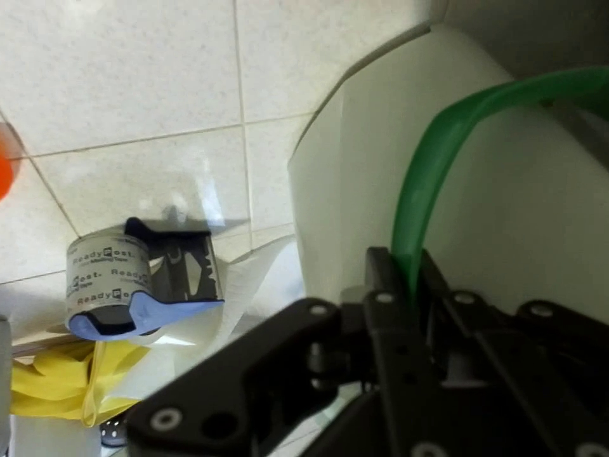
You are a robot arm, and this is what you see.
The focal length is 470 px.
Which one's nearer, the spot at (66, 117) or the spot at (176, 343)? spot at (66, 117)
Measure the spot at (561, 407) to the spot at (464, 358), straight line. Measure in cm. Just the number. 3.2
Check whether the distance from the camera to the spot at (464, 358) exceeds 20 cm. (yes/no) no
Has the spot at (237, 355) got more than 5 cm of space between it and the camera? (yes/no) yes
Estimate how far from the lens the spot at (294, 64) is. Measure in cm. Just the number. 23.9
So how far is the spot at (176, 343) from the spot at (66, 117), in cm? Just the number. 18.7
